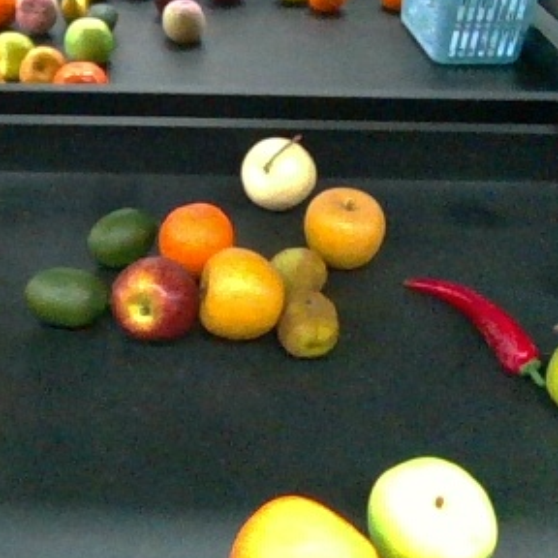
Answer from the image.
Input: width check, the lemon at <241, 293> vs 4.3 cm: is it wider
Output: Yes
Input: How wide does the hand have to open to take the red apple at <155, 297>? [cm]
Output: 8.0 cm or so.
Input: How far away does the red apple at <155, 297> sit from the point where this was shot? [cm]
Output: About 69.4 cm.
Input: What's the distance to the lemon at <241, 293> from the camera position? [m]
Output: I'd say 0.698 m.
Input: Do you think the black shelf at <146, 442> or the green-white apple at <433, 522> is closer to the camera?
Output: The green-white apple is the nearer one.
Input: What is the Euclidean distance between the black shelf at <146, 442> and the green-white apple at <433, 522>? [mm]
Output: Best guess: 230 mm.
